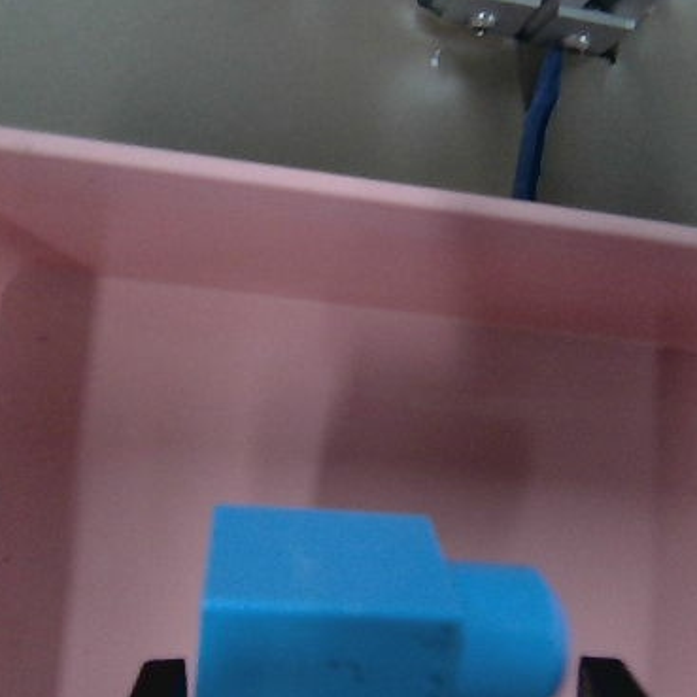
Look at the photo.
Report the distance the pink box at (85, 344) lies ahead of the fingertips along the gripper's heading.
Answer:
10.7 cm.
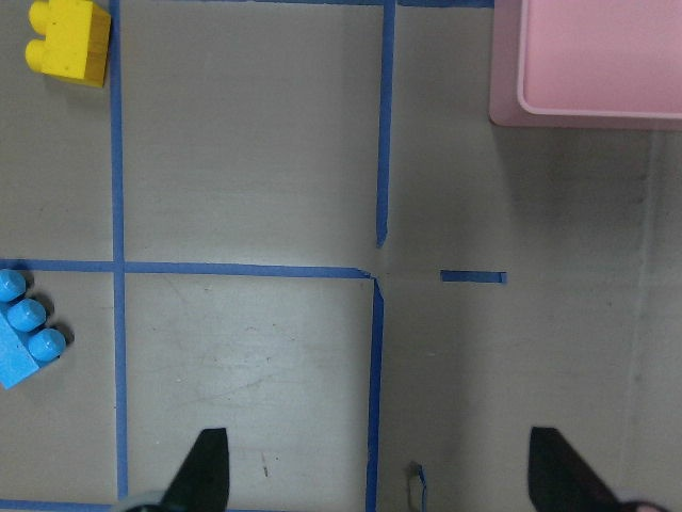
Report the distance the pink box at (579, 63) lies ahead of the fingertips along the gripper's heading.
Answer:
29.3 cm.
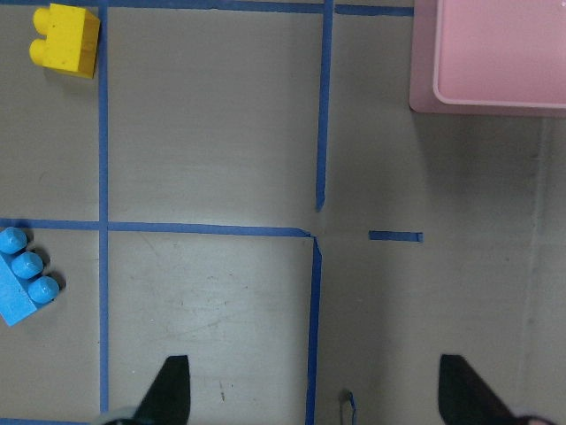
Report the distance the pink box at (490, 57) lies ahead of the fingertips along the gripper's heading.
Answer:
29.9 cm.
